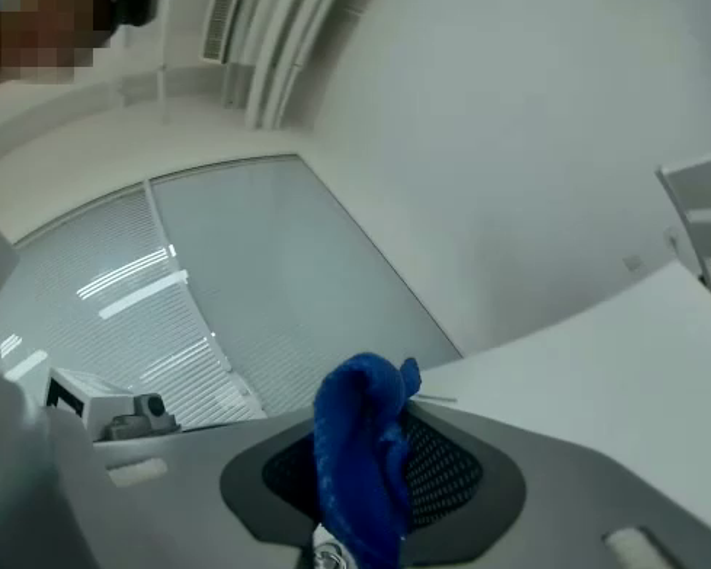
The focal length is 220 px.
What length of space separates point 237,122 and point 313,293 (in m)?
1.64

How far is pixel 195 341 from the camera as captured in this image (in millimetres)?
765

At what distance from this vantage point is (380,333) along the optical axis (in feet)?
3.64

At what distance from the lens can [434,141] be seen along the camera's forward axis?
3.348 feet

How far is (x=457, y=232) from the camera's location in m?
1.08

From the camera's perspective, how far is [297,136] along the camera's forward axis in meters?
1.72

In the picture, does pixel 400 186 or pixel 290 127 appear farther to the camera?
pixel 290 127

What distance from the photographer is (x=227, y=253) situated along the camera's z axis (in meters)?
1.00

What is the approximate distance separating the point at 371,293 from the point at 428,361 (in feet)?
1.65

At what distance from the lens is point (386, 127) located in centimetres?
117.5

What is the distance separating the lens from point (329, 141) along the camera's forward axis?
1494mm

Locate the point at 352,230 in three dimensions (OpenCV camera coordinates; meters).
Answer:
(-0.022, -0.350, 1.416)

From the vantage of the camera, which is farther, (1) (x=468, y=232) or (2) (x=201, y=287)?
(1) (x=468, y=232)

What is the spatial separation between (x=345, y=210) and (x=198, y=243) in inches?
36.31

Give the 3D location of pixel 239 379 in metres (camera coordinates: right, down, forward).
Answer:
(-0.456, 0.357, 0.767)

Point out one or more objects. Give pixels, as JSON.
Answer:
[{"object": "blue cloth", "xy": [364, 489]}]

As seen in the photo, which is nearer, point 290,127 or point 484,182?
point 484,182

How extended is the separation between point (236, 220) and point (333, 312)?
0.72 metres
